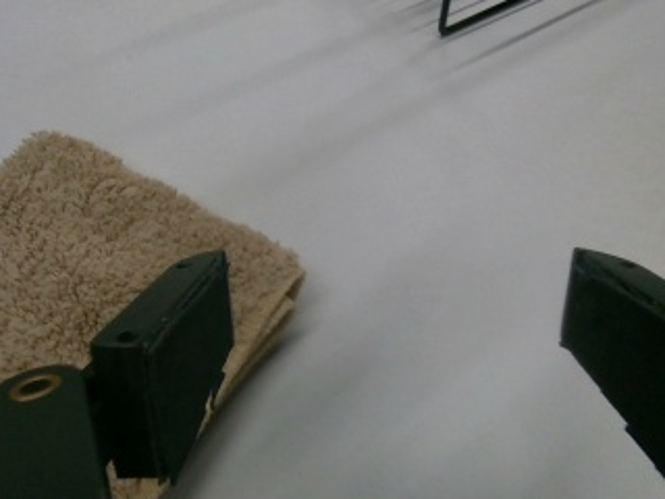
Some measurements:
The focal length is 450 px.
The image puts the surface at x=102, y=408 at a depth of 67mm.
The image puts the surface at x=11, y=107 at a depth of 226mm.
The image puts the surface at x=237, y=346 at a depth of 137mm.
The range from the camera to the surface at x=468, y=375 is 154mm.
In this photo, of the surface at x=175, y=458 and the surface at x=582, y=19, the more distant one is the surface at x=582, y=19.
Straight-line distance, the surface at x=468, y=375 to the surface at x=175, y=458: 109mm.
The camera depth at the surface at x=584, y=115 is 216mm.
